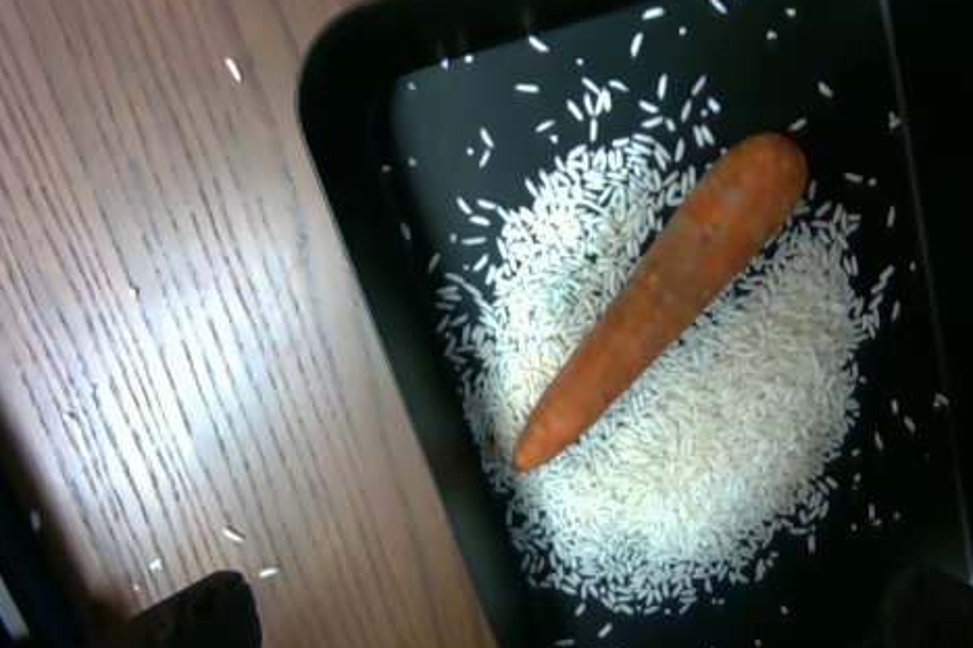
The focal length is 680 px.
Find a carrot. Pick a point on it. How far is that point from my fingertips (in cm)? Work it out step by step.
Where the fingertips would meet: at (560, 605), depth ≈ 9.5 cm
Carrot: at (732, 215), depth ≈ 19.3 cm
Ahead = object depth − fingertip depth = 19.3 − 9.5 = 9.8 cm
Right of the fingertips ≈ 4.8 cm
Down from the fingertips ≈ -7.7 cm
Distance = √(ahead² + right² + down²) = √(9.8² + 4.8² + (-7.7)²) = 13.4 cm
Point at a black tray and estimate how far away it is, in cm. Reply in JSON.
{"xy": [911, 51], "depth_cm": 21.0}
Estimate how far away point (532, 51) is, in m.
0.202
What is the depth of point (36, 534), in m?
0.223
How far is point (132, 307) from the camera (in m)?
0.210
